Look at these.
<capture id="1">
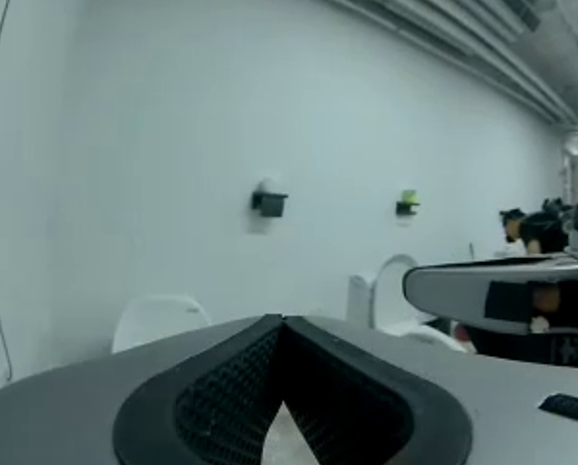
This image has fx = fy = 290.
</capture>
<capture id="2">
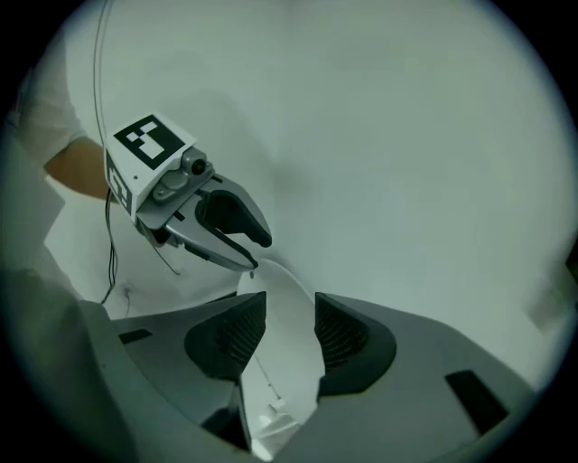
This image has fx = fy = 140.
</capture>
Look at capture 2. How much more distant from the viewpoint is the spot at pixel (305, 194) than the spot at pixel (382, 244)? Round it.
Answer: 0.2 metres
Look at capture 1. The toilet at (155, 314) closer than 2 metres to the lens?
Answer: yep
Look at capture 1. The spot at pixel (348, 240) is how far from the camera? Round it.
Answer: 2.0 metres
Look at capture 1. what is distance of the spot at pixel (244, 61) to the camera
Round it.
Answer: 1.5 metres
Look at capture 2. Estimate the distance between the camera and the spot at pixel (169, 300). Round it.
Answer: 0.6 metres
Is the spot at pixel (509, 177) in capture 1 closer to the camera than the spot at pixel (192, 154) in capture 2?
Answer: nope
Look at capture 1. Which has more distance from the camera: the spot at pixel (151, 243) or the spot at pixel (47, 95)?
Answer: the spot at pixel (151, 243)
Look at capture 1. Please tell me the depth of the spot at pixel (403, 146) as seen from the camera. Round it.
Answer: 2.1 metres
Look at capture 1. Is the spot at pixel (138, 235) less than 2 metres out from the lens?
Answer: yep
